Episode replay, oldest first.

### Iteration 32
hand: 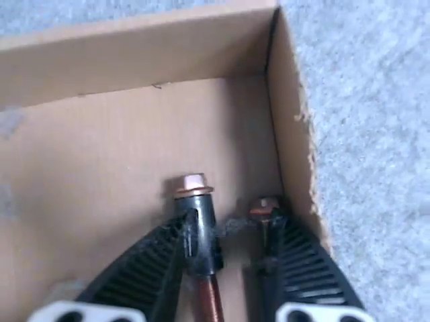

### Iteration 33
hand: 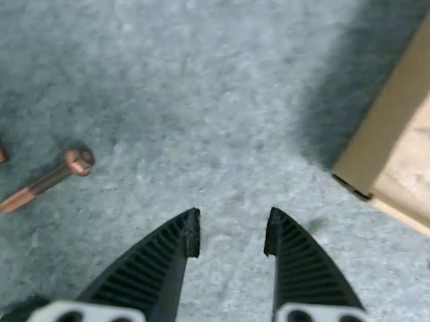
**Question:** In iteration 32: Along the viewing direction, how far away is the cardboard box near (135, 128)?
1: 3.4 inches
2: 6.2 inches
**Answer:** 2

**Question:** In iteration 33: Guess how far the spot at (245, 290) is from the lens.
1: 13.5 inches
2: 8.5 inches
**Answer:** 2

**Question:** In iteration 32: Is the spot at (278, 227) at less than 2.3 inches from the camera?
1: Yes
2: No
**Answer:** 2

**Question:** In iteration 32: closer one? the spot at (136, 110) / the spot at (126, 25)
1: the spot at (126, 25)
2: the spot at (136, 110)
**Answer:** 1

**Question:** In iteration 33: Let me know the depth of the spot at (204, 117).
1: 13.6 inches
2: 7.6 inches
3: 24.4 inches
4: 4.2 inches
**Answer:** 2

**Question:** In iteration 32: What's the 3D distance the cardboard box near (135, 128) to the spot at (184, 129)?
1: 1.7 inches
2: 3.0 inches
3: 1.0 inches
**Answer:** 3

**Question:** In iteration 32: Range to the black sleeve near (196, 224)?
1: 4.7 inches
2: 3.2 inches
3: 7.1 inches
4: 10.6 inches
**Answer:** 1

